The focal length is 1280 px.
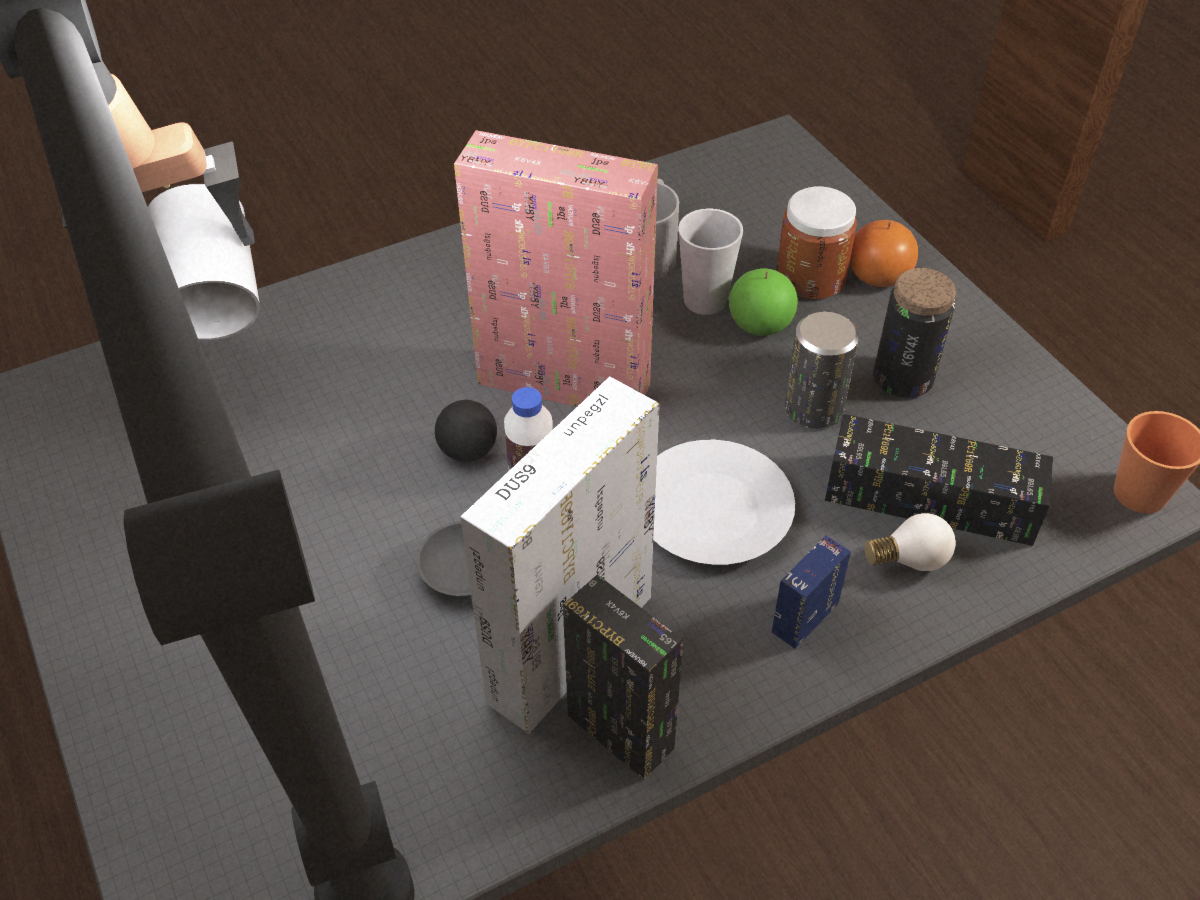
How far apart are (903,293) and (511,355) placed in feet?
1.40

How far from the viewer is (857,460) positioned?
1.30 meters

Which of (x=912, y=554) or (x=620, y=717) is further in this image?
(x=912, y=554)

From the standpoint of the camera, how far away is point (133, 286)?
25.79 inches

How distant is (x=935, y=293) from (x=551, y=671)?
0.58 m

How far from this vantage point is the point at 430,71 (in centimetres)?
346.8

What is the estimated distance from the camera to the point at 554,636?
110.6 cm

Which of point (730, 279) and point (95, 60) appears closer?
point (95, 60)

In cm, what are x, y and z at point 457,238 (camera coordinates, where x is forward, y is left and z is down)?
(163.3, 18.2, -27.0)

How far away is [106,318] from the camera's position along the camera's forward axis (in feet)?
2.12

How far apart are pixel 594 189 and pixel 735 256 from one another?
31.9 centimetres

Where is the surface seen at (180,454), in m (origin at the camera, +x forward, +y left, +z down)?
(0.561, 0.184, 0.002)

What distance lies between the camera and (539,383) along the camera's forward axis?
4.682 feet

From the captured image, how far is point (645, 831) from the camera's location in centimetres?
203.4

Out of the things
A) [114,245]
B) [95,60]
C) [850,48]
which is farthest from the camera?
[850,48]

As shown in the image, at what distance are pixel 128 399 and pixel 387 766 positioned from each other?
2.056 feet

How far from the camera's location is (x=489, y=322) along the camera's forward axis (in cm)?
138.0
